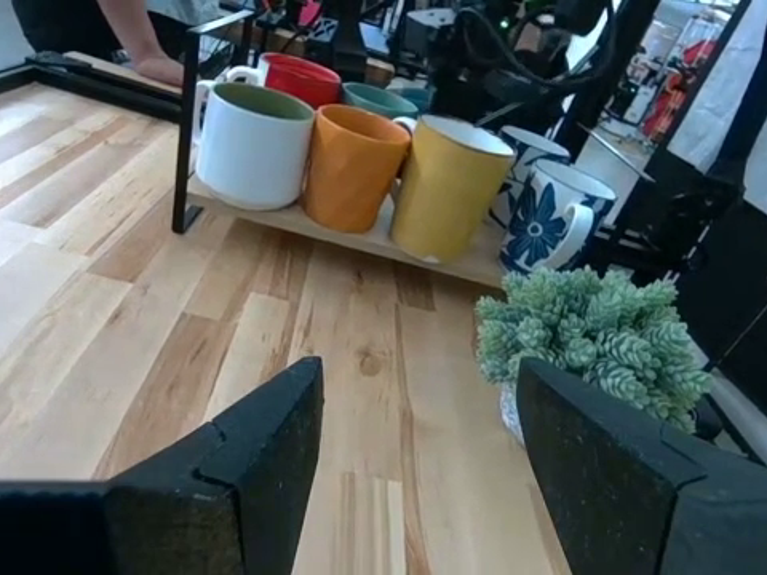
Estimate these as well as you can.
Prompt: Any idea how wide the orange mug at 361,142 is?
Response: Around 3.0 inches

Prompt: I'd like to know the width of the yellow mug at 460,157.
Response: Around 3.6 inches

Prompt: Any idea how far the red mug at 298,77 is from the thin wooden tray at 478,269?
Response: Around 10.8 inches

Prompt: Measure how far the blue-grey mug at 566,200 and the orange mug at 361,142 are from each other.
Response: Around 7.6 inches

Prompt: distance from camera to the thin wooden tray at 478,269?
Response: Around 20.7 inches

